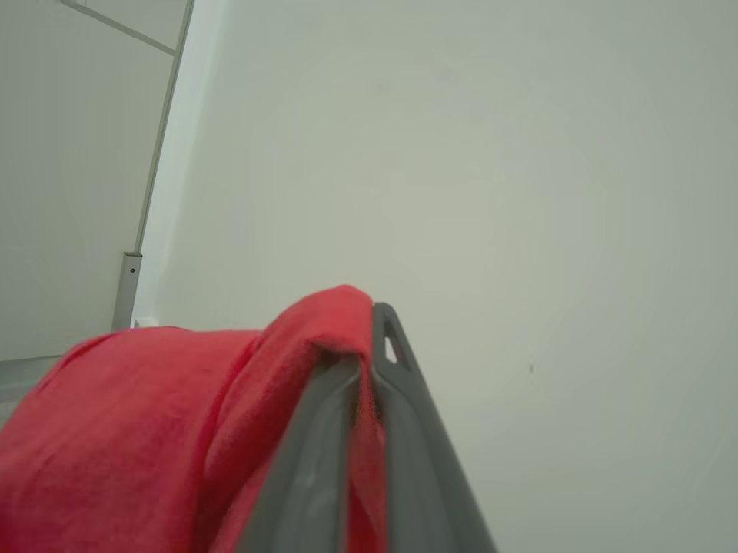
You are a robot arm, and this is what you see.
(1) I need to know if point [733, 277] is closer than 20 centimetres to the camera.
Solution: no
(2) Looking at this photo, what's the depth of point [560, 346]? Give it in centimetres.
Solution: ~37.6 centimetres
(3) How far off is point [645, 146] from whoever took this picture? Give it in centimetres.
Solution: ~32.9 centimetres
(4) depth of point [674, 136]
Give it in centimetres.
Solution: ~31.4 centimetres
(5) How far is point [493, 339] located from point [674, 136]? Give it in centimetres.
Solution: ~24.8 centimetres
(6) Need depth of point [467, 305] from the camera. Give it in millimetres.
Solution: ~435 millimetres
